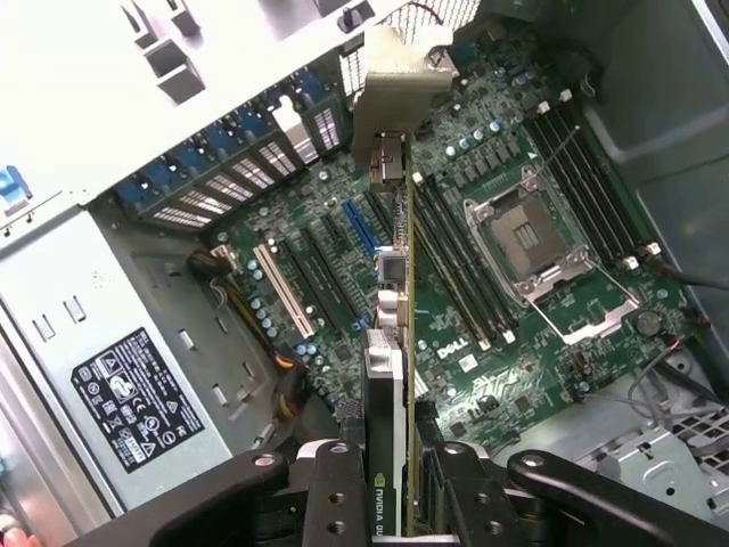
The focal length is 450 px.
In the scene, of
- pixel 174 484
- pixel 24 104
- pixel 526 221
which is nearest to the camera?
pixel 174 484

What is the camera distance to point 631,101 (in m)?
0.320

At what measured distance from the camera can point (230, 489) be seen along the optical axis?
8.8cm

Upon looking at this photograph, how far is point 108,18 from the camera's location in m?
0.401

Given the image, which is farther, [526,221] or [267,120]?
[526,221]

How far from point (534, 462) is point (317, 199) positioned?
0.310 m

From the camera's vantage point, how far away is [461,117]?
0.374 m

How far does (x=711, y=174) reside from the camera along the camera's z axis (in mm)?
284

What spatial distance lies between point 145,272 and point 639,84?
0.344 meters

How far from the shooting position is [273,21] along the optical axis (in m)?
0.392

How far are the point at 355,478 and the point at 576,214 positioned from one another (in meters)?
0.345

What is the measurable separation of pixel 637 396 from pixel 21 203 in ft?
1.555

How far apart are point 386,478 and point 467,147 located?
0.988ft

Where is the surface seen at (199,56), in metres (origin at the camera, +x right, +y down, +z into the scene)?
(-0.145, -0.198, 0.395)

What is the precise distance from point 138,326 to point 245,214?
0.542 ft

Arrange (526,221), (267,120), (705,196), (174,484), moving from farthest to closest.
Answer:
(526,221), (705,196), (267,120), (174,484)

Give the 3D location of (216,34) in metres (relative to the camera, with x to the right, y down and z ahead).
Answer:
(-0.130, -0.217, 0.394)

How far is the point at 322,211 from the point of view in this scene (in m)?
0.380

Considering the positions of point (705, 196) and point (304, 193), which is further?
point (304, 193)

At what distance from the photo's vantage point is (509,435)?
37.1 centimetres

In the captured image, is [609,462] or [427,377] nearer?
[609,462]

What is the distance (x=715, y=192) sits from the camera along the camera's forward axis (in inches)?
11.37

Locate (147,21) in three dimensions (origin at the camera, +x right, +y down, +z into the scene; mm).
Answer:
(-189, -226, 388)
